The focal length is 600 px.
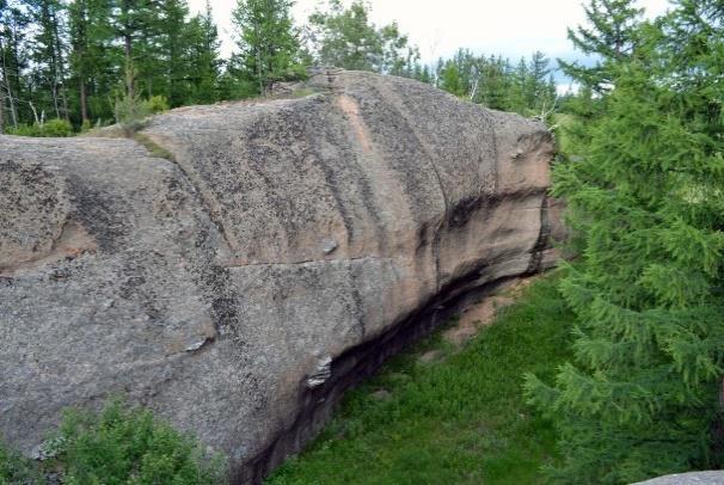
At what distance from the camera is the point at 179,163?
37.3 feet

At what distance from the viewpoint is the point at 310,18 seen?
44.3 metres

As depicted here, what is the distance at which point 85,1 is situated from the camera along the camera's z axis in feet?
106

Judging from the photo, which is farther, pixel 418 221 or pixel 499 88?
pixel 499 88

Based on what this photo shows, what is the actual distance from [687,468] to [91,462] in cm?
807

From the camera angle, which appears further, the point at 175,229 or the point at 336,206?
the point at 336,206

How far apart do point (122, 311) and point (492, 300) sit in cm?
1246

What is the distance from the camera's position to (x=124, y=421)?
7.71 meters

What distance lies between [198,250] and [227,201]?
1.25m

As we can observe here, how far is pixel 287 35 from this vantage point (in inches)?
1278

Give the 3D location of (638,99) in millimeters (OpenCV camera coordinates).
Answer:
(3967, -2048, 8656)

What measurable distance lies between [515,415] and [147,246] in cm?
910

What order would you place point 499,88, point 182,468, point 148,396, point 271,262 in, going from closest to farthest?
point 182,468 → point 148,396 → point 271,262 → point 499,88

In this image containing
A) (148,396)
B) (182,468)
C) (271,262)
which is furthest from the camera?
(271,262)

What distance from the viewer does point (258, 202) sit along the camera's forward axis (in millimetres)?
12094

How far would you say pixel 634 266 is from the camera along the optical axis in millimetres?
9031

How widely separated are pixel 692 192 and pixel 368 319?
288 inches

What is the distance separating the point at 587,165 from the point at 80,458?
9.49 meters

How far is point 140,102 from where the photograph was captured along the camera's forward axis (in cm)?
1237

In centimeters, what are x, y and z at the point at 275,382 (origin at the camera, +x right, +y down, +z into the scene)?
(-163, 265, 1139)

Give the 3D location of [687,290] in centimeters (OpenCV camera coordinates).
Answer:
(428, 64, 793)

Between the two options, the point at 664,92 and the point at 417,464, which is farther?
the point at 417,464

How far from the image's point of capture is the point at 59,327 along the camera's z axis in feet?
30.1
